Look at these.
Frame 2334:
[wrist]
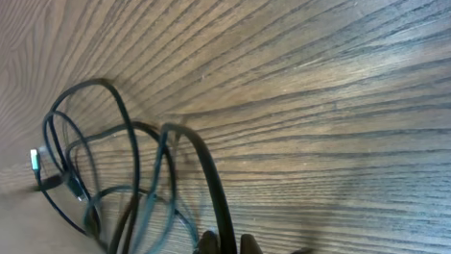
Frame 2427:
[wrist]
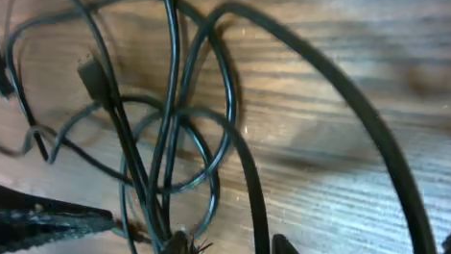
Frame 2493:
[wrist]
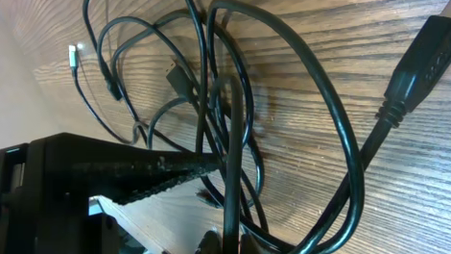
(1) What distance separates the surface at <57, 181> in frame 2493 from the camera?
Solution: 14.4 cm
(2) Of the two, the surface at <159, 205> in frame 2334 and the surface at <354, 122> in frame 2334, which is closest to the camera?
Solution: The surface at <354, 122> in frame 2334
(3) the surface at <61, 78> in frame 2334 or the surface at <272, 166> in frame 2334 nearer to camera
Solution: The surface at <272, 166> in frame 2334
